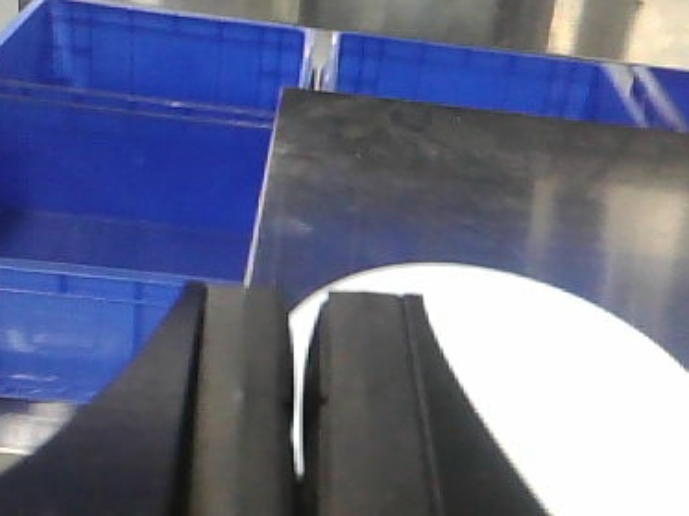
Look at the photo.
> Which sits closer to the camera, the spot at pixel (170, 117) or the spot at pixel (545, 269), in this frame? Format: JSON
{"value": "spot at pixel (545, 269)"}
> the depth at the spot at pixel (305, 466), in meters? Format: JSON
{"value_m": 0.09}
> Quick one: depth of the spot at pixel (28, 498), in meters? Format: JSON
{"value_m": 0.07}
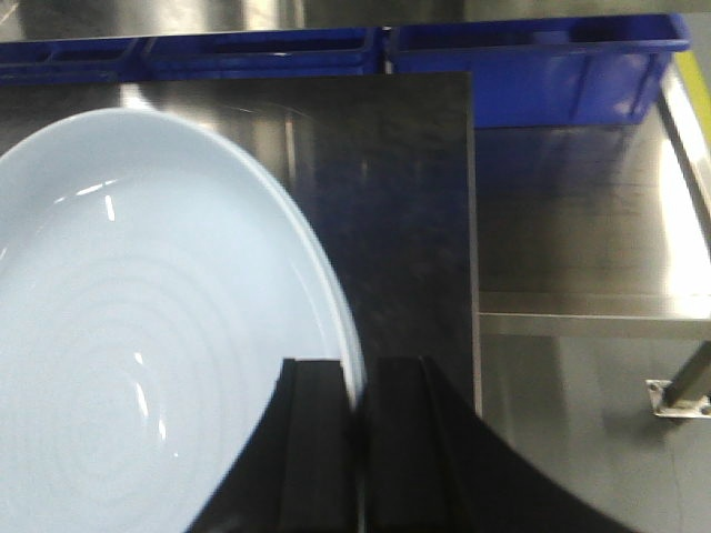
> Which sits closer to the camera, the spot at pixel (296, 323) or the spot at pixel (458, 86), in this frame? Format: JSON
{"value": "spot at pixel (296, 323)"}
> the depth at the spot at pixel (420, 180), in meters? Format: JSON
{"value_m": 0.40}
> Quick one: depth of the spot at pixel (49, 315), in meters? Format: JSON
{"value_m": 0.18}
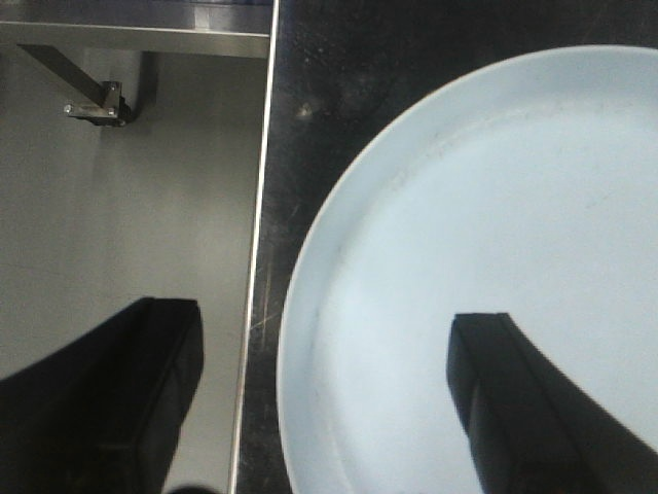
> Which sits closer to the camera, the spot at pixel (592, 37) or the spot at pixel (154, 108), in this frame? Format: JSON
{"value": "spot at pixel (592, 37)"}
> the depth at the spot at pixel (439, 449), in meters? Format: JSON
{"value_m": 0.15}
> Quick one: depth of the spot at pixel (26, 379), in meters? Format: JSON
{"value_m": 0.08}
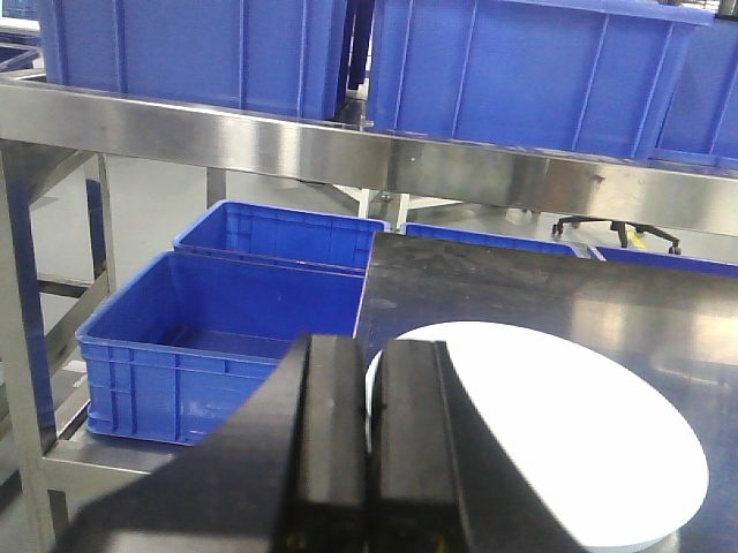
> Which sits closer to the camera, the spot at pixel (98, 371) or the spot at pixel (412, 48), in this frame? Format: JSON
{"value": "spot at pixel (412, 48)"}
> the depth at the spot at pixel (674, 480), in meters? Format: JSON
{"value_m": 0.29}
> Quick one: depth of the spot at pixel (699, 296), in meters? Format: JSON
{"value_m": 0.55}
